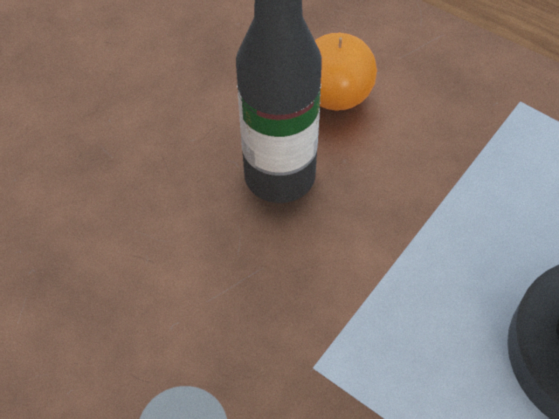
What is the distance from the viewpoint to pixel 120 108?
73.1 cm

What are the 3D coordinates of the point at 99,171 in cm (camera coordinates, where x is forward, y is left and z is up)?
(69.6, 15.1, 3.2)

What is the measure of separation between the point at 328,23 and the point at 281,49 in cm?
25.8

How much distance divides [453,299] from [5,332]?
33.7 cm

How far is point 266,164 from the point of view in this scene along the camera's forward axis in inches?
24.97

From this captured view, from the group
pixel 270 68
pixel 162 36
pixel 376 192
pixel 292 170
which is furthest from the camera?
pixel 162 36

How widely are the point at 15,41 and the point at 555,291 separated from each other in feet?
1.72

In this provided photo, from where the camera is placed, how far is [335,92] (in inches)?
27.08

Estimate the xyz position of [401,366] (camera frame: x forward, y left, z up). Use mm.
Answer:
(603, -88, -114)

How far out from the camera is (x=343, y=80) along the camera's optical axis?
0.68 metres

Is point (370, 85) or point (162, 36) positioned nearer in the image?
point (370, 85)

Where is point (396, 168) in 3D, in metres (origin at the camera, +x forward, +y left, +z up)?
(0.696, -0.098, 0.035)

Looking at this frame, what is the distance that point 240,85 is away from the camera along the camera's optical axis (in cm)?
57.8

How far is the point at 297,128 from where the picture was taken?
0.60 meters

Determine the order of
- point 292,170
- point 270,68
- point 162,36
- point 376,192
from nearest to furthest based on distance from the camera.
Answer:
1. point 270,68
2. point 292,170
3. point 376,192
4. point 162,36

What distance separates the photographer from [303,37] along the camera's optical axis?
0.55 m

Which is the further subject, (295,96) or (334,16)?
(334,16)

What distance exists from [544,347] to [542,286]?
0.05 meters

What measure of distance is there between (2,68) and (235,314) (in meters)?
0.33

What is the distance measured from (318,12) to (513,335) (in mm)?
366

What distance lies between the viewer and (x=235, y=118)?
725 millimetres

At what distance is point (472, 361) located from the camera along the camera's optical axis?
0.60 meters
